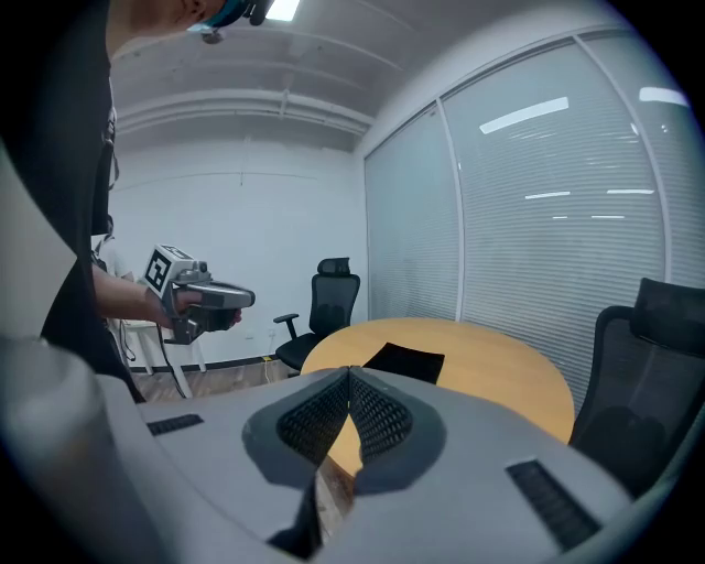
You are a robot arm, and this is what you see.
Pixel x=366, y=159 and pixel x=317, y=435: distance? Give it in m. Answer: 2.219 m
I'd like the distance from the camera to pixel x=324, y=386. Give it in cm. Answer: 8.0 cm
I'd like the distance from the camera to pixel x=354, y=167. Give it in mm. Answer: 1845 mm
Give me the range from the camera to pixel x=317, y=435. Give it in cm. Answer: 6.8 cm
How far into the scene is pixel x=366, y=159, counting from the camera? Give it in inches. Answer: 65.1 in
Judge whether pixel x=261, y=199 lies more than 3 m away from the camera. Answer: no
